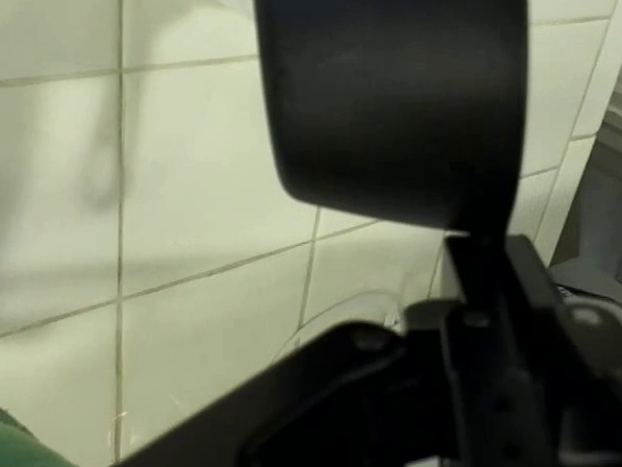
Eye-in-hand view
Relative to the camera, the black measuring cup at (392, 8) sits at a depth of 0.117 metres.
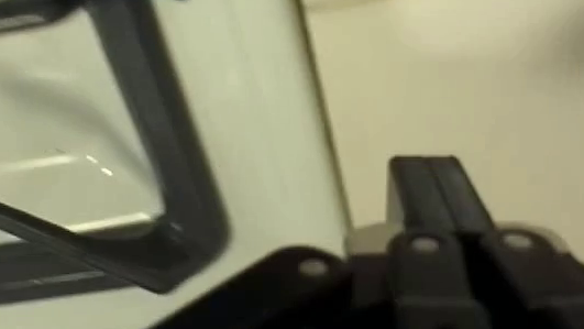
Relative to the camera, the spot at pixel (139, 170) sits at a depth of 0.278 metres.
